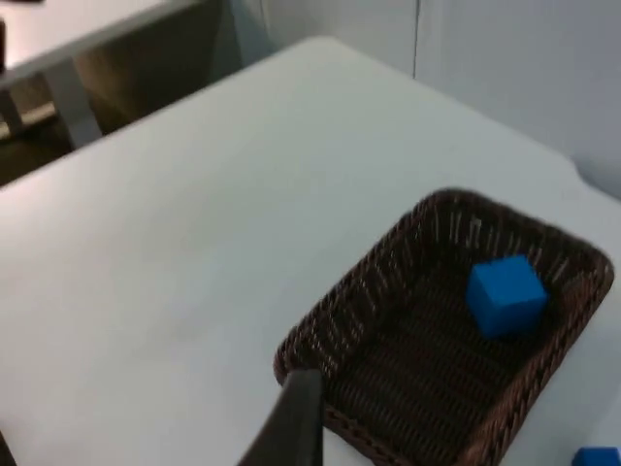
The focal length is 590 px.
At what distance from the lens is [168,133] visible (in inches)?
33.68

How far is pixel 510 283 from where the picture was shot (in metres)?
0.539

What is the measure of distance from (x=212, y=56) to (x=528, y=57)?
84.4 centimetres

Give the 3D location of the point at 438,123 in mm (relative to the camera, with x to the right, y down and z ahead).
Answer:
(179, -176, 826)

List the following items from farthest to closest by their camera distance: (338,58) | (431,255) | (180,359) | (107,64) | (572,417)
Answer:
(107,64)
(338,58)
(431,255)
(180,359)
(572,417)

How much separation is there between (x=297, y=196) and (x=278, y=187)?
0.030 meters

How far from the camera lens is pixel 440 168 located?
76.1 cm

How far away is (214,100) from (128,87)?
0.743 m

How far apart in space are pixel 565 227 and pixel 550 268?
111 mm

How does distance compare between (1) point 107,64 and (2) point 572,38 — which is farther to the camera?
(1) point 107,64

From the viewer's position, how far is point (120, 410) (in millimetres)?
557

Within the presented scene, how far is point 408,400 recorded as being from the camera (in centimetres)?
52.8

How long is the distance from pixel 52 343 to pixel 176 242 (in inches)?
6.85

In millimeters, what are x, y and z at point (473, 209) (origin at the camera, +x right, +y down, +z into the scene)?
(170, -42, 615)

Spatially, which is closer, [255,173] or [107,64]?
[255,173]

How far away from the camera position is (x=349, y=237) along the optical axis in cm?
68.9

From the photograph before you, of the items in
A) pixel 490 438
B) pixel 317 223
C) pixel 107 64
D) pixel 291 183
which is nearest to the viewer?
pixel 490 438

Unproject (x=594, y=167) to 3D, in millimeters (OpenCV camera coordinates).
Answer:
(350, -101, 733)

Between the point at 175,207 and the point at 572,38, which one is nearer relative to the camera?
the point at 572,38

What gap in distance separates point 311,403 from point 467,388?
46.8 cm

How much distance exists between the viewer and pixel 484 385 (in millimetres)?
534

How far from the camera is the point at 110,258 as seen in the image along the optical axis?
69.3 cm

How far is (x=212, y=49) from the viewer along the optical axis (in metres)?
1.358
